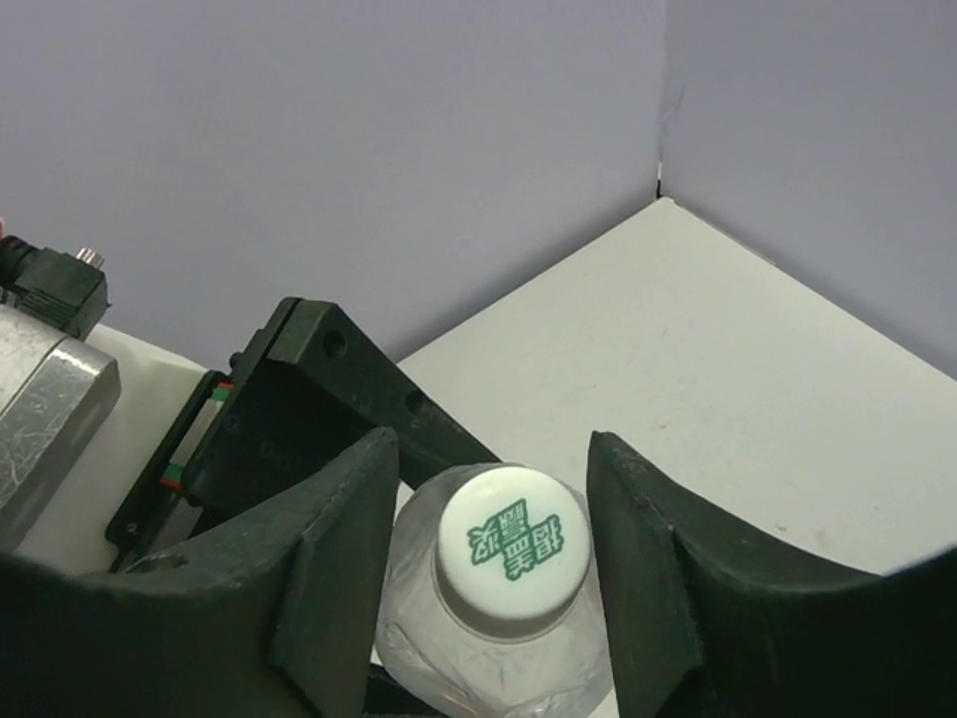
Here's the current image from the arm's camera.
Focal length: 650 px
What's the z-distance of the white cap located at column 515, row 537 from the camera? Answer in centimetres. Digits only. 12
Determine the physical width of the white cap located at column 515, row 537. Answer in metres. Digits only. 0.03
